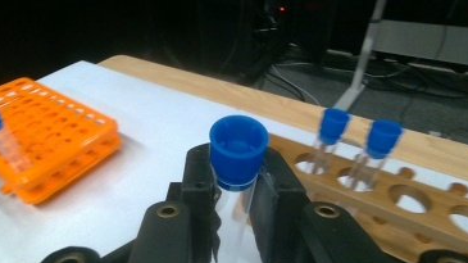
Work out how far the orange rack is from the camera's viewpoint.
Answer: 0.316 meters
Is the blue-capped tube located at 386,130 nearer the camera than the blue cap located at 239,134, or is it the reverse?
Answer: The blue cap
In the real world, how long is the blue-capped tube located at 386,130?
Answer: 0.046 meters
